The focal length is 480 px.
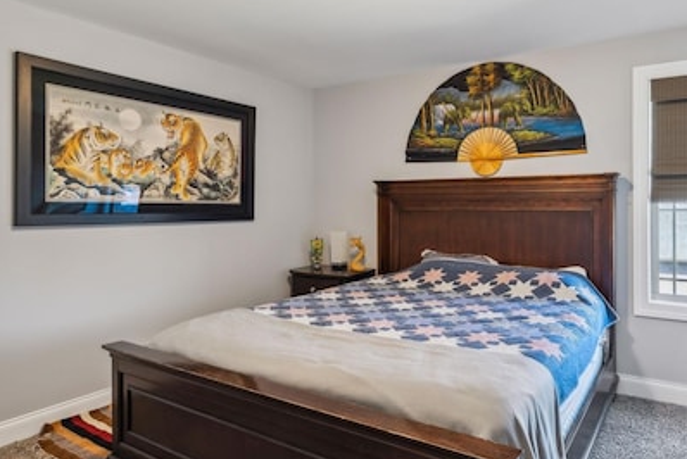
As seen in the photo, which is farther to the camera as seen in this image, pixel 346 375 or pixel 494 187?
pixel 494 187

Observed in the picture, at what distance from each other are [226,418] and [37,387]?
5.92ft

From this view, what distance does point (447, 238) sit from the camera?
151 inches

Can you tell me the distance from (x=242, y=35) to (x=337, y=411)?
267 centimetres

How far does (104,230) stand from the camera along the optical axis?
3.37 m

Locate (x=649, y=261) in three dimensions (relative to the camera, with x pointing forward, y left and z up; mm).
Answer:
(3018, -2082, -218)

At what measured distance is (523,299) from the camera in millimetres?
2833

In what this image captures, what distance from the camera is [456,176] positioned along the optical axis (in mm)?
3859

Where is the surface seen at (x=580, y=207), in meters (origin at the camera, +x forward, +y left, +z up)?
(3.17, -1.66, 0.15)

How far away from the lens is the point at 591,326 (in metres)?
2.39

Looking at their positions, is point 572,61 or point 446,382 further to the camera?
point 572,61

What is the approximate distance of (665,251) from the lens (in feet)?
9.95

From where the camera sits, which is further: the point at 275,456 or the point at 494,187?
the point at 494,187

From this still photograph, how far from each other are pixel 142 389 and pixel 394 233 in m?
2.40

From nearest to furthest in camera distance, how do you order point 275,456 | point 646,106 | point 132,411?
1. point 275,456
2. point 132,411
3. point 646,106

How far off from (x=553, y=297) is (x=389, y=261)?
1.66 m

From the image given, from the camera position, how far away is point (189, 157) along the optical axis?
3.75m

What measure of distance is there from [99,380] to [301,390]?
2.21 m

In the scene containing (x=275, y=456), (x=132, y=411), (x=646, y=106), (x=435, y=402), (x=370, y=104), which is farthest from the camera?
(x=370, y=104)

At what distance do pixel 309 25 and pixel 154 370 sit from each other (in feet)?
7.14

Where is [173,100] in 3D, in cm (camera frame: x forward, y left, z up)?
(365, 118, 92)

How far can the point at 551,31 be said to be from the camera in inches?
118

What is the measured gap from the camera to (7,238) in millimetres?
2976
